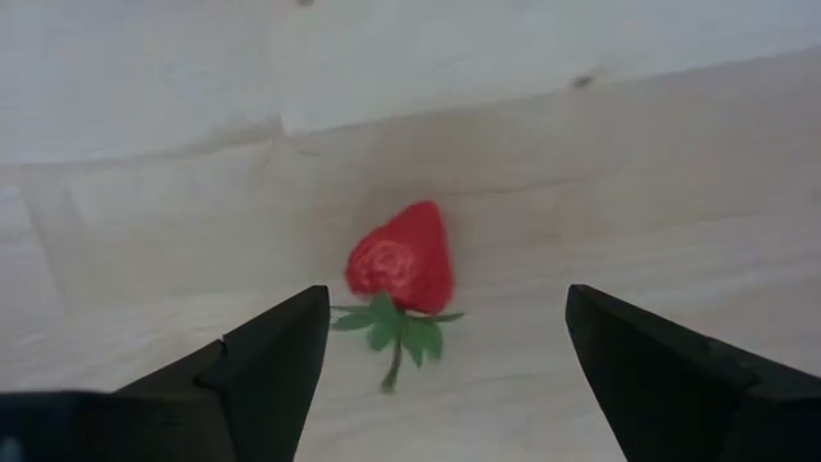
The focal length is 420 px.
Question: Relative to the gripper, where exactly is the small red strawberry at [400, 257]: left/right, above/below, ahead/behind (cm)?
Answer: Approximately 1.4 cm left, 1.2 cm up and 0.6 cm forward.

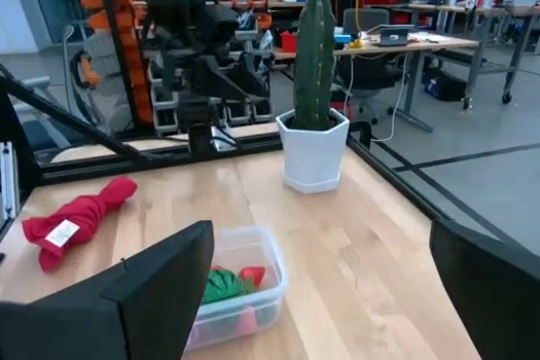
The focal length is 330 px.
Question: Relative to the gripper, where exactly is the tupperware at [237, 283]: left/right, above/below, ahead/behind (cm)?
Answer: Approximately 7.6 cm left, 21.5 cm down and 24.6 cm forward.

